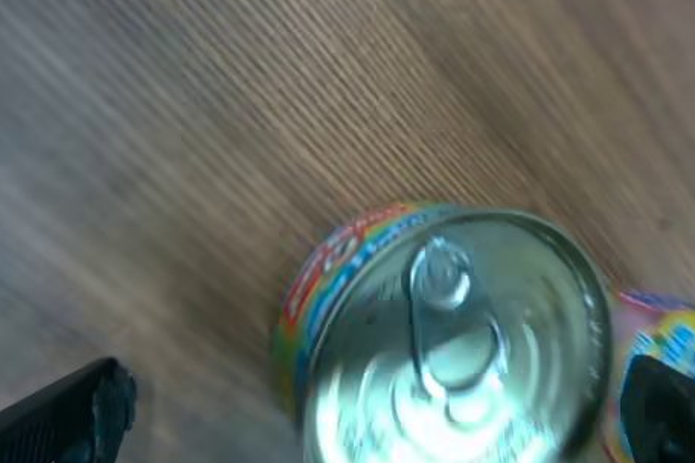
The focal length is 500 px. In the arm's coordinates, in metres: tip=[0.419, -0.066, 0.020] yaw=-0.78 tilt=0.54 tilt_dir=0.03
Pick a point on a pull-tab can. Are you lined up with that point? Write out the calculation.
Pull-tab can: pixel (445, 346)
Where the gripper would land: (323, 333)
Error right in the image ≈ 0.018 m
Error up in the image ≈ 0.005 m (as if seen from straight overhead; perspective puts the point's pixel below the landing spot)
Image right, in the arm's axes = (cos(yaw), sin(yaw)) = (cos(-0.78), sin(-0.78)) = (0.711, -0.703)
Image up, in the arm's axes = (-sin(yaw), cos(yaw)) = (0.703, 0.711)
Move = error right × image right + error up × image up = 0.018 × (0.711, -0.703) + 0.005 × (0.703, 0.711) = (0.016, -0.009) m
New position = tip + move = (0.419, -0.066) + (0.016, -0.009) = (0.435, -0.075) m
Distance to move = √(0.016² + (-0.009)²) = 0.018 m
Lined up (within 0.02 m)? 0.018 < 0.02, so yes
